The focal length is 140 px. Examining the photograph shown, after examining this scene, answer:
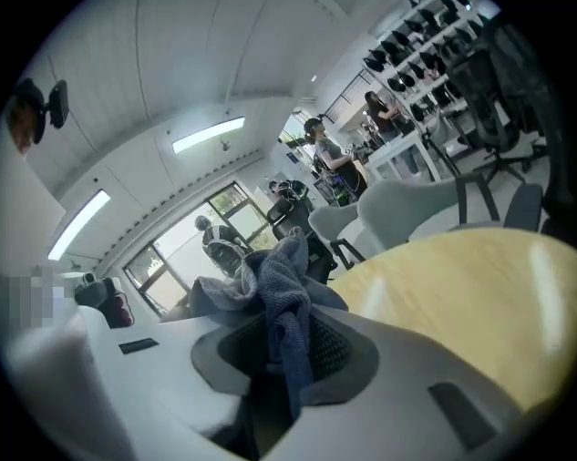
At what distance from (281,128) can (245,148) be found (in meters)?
1.06

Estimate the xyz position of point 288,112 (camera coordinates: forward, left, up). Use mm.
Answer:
(2631, 3, 2734)

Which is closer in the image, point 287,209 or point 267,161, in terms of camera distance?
point 287,209

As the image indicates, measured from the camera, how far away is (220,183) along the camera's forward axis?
10.371 ft

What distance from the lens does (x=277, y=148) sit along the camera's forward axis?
4.26 metres

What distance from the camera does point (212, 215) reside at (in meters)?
3.17

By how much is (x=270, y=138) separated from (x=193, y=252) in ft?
11.59

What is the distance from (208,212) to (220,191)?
0.66 meters

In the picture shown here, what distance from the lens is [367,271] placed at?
0.28 metres

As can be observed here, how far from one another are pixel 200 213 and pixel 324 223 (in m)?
3.18

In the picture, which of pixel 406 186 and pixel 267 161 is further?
pixel 267 161

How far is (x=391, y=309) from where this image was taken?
6.58 inches

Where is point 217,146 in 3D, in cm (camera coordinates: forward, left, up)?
(239.1, 145.0, 173.0)

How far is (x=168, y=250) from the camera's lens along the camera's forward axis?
2.56m

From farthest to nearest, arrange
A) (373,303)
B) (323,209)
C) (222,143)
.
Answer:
(222,143) → (323,209) → (373,303)

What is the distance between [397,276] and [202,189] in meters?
3.63

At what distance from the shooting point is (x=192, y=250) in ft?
9.32

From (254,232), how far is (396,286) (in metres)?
3.58

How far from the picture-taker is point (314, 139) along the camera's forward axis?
1.40 m

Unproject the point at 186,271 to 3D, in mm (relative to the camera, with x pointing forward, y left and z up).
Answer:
(2678, 2354, -923)

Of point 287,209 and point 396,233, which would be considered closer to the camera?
point 396,233

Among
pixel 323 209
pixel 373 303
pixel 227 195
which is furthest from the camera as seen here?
pixel 227 195

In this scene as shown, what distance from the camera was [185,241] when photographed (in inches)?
109.65
